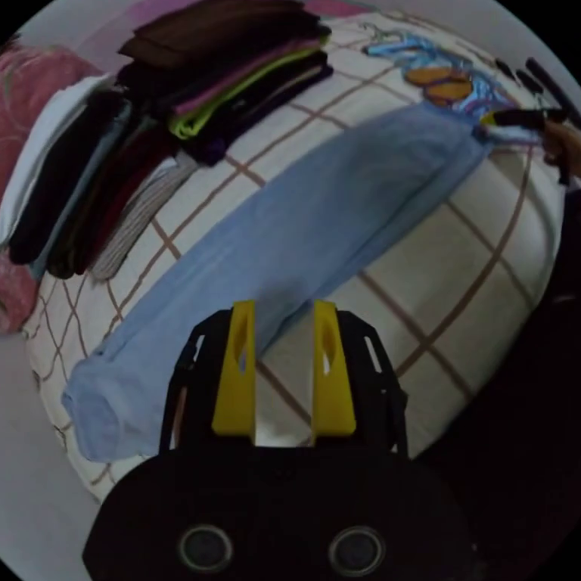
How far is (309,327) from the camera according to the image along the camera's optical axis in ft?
0.98

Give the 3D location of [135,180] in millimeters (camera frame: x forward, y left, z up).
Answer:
(298, 281, 211)

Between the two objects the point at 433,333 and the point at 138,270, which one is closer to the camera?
the point at 433,333

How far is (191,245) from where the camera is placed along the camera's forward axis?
0.35 metres

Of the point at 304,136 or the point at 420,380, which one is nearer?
the point at 420,380

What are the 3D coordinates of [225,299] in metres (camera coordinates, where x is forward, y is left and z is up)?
(0.323, 0.101, -0.013)

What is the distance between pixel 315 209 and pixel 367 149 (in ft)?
0.52

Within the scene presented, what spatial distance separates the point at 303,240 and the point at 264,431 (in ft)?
0.99

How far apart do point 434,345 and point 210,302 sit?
0.35 meters

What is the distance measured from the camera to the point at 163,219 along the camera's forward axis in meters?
0.38

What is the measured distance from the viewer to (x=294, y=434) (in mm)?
276

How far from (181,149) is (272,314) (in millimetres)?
392

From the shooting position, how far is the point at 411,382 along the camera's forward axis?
0.860ft

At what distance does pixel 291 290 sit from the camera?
0.30 meters

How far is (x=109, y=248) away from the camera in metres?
0.34

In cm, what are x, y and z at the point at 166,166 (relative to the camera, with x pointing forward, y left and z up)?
(33.6, 23.8, 25.2)

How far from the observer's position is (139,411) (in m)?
0.32

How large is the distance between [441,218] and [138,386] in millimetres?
630

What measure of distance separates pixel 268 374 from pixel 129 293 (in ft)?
1.13

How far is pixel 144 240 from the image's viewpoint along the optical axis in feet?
1.26
